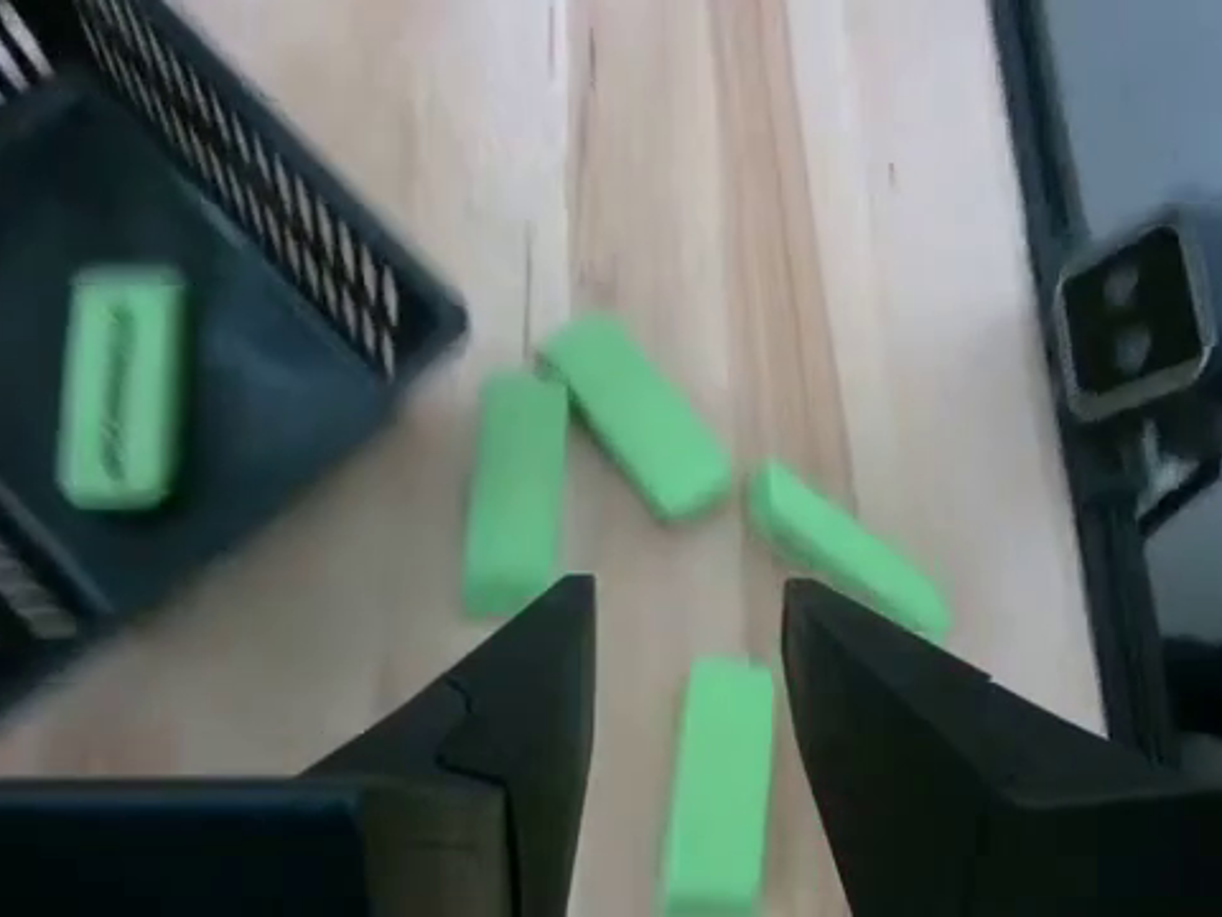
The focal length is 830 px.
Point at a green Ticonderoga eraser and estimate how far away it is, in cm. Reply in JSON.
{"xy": [655, 436], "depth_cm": 20.7}
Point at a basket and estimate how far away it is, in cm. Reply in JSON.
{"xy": [34, 138], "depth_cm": 20.9}
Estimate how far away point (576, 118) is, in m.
0.237
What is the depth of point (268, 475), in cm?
20.0
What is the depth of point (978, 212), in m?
0.250
